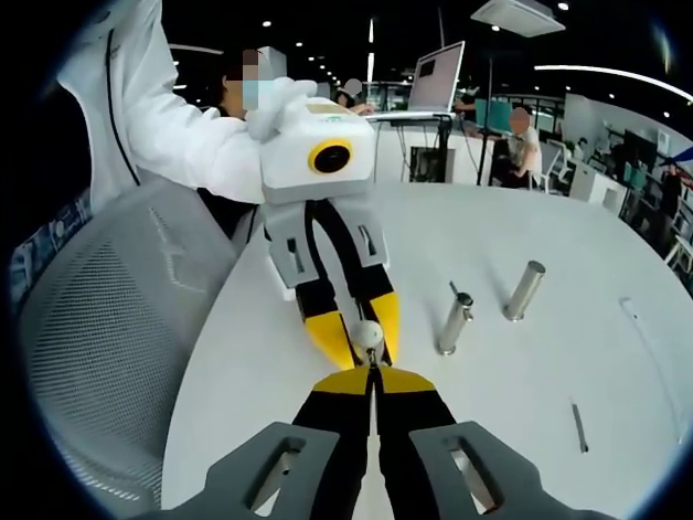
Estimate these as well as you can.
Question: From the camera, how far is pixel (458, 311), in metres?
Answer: Close to 0.144 m.

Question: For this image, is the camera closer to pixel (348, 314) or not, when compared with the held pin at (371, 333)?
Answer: No

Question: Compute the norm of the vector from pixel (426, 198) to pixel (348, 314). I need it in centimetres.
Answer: Best guess: 32.8 cm.

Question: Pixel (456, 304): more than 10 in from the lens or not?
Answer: No

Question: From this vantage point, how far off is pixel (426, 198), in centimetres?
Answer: The camera is 44.7 cm from pixel (426, 198).

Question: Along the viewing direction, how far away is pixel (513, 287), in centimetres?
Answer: Somewhere near 22.8 cm.

